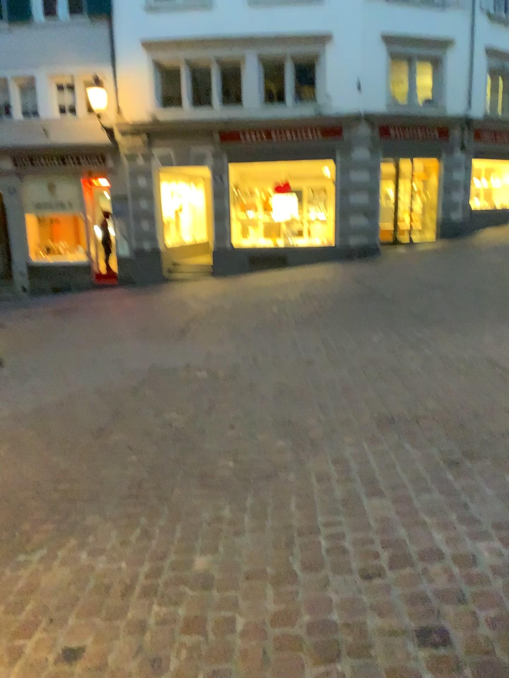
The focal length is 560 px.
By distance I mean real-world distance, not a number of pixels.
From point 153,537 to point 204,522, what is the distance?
0.23 metres

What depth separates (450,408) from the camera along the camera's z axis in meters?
3.47

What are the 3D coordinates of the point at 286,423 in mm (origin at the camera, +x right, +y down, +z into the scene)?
(212, 595, 3617)

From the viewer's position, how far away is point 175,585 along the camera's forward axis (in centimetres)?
212

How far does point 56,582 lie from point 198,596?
634 millimetres

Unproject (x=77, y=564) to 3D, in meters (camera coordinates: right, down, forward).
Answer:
(-0.74, 0.98, 2.35)

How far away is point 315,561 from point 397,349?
123 inches

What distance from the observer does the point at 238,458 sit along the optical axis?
3189 millimetres

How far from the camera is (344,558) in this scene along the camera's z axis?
2.10 m

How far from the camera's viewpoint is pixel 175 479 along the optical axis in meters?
3.04

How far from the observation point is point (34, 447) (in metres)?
3.86

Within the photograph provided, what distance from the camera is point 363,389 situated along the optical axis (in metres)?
4.07

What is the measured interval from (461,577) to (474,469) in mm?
845

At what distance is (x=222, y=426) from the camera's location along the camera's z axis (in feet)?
12.3

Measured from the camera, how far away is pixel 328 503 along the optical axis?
253cm

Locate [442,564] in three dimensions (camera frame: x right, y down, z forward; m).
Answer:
(0.67, 0.82, 1.97)

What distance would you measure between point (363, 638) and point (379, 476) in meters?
1.06
